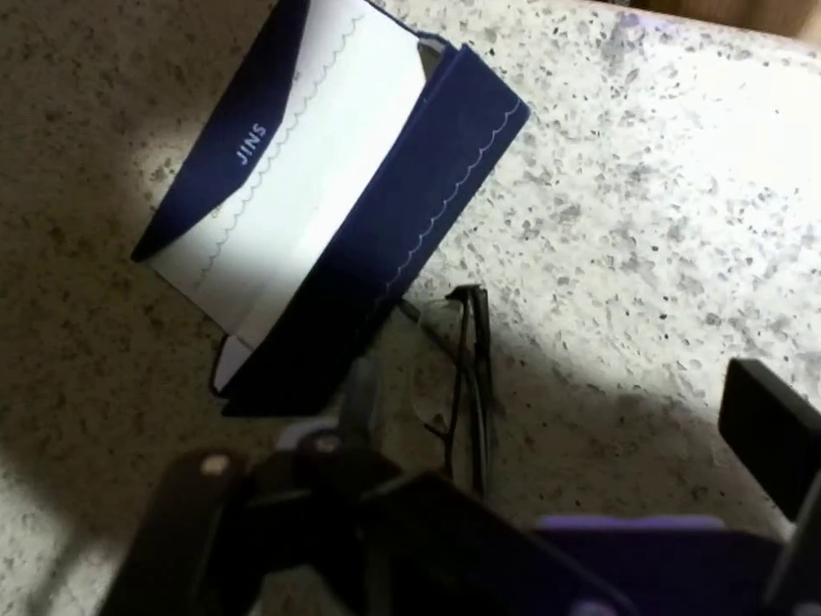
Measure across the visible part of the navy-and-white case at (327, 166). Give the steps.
True size ≈ 16.4 cm
Opposite edges: (215, 323), (424, 31)
Apparent size = √((424 - 215)² + (323 - 31)²) = 359 px
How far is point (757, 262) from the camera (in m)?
0.24
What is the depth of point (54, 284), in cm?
33.1
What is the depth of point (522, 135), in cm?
25.9
